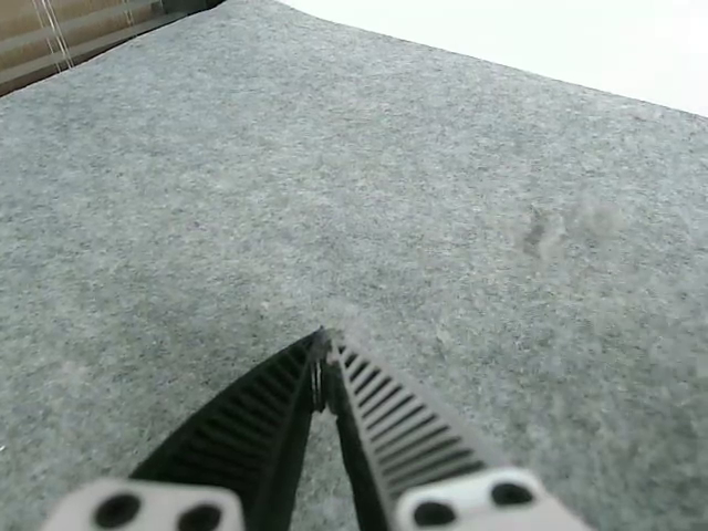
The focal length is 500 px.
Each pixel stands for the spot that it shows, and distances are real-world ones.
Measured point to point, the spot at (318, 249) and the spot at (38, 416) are 0.15 m apart.
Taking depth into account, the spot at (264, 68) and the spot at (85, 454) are 0.34 m apart.
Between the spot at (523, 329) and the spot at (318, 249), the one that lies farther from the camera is the spot at (318, 249).
